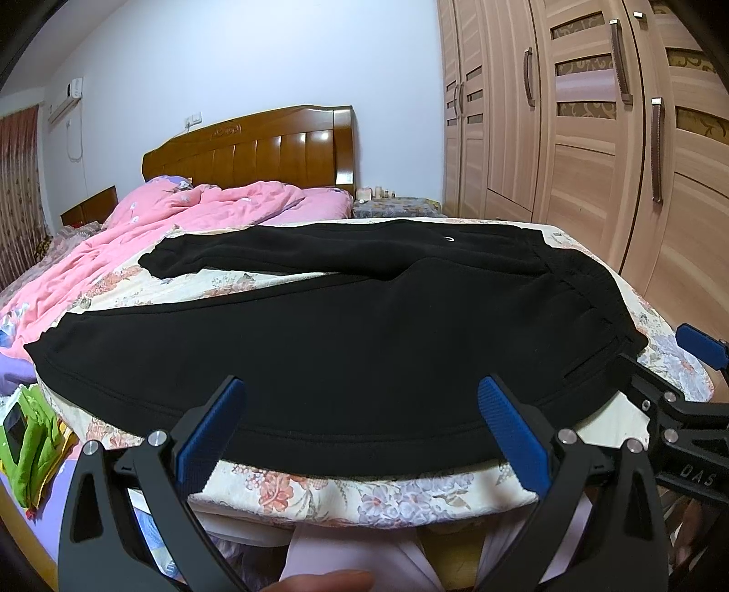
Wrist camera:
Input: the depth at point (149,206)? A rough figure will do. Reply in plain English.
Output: Maybe 1.17 m.
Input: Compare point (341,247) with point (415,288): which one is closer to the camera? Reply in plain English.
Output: Point (415,288), by the look of it.
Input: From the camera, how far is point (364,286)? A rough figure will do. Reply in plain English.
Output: Looks like 0.35 m.
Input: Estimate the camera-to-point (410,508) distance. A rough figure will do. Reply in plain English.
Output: Roughly 0.15 m from the viewpoint.
